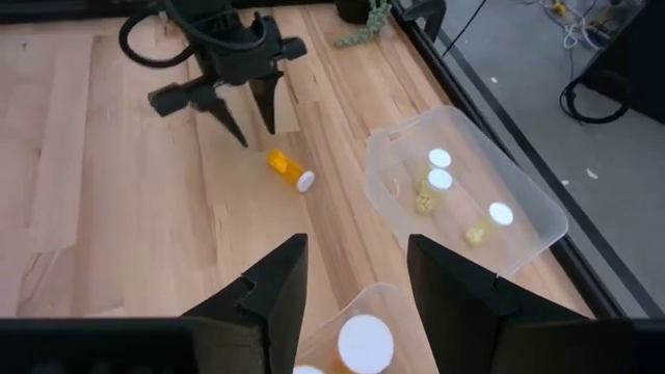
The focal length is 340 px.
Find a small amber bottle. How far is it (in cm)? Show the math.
Position in the image: (298, 177)
Endpoints: (268, 156), (310, 185)
Size in pixels = sqrt((310 - 268)^2 + (185 - 156)^2) = 51 px
True size ≈ 6.6 cm
Depth = focal length * true size / size in pixels = 340 * 6.6 / 51 = 44.0 cm
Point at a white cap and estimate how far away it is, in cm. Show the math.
Position in the image: (366, 344)
Endpoints: (338, 344), (393, 344)
Size in pixels = 393 - 338 = 55 px
True size ≈ 4.4 cm
Depth = focal length * true size / size in pixels = 340 * 4.4 / 55 = 27.2 cm
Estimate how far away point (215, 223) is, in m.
0.384
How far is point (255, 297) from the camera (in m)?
0.064
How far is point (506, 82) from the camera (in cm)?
201.2
